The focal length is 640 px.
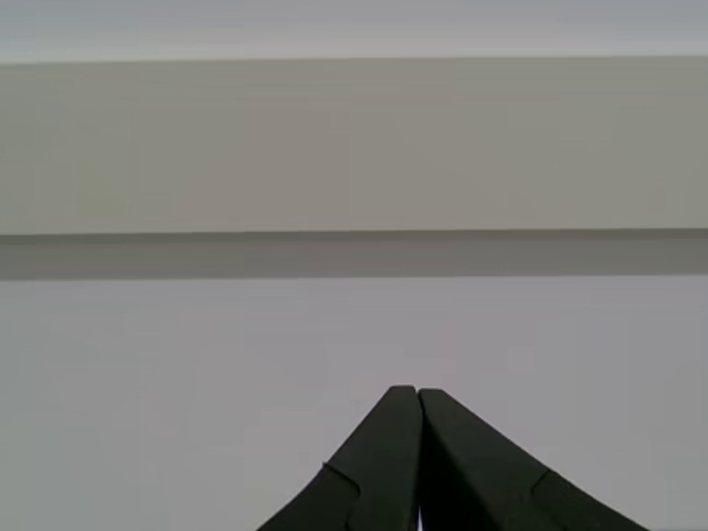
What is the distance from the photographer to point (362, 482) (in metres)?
0.068

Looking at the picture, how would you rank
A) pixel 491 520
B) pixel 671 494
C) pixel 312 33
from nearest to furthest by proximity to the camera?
pixel 491 520 → pixel 312 33 → pixel 671 494

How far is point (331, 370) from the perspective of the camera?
0.542m

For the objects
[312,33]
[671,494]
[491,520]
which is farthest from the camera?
[671,494]

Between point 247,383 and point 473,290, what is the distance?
20.9cm

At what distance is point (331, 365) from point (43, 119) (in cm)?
29.1

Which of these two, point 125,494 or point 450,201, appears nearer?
point 450,201

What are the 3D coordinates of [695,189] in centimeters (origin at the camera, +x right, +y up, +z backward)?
(25.3, 5.6, -46.8)

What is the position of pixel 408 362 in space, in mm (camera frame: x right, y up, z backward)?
(46, -83, -539)

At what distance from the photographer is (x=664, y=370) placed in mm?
534

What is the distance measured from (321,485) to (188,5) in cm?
45.2

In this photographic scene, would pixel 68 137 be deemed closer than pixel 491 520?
No

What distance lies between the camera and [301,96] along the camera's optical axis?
457 millimetres

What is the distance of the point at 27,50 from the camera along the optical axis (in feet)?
1.521

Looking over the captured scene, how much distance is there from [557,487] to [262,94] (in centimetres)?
42.5

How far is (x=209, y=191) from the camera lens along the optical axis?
0.478 m

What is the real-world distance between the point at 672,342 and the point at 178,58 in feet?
1.486

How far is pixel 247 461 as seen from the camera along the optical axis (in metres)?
0.566

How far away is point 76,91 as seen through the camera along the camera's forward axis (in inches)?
18.08

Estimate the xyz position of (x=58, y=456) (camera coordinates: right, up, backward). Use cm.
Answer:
(-26.8, -17.3, -56.8)

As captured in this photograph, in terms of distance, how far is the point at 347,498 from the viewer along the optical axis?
0.212 ft

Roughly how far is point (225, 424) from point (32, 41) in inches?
13.25
